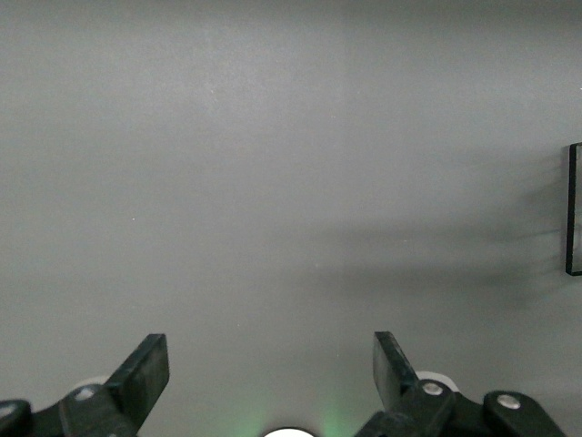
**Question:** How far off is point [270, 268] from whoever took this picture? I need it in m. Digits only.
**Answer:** 0.617

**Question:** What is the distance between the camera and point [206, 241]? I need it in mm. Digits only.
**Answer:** 608

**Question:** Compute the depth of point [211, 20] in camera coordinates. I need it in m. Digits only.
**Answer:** 0.529

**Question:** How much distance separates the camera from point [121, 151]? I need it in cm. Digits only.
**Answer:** 57.4

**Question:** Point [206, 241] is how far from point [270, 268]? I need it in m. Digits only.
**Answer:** 0.119

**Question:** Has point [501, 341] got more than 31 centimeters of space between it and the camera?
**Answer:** Yes.

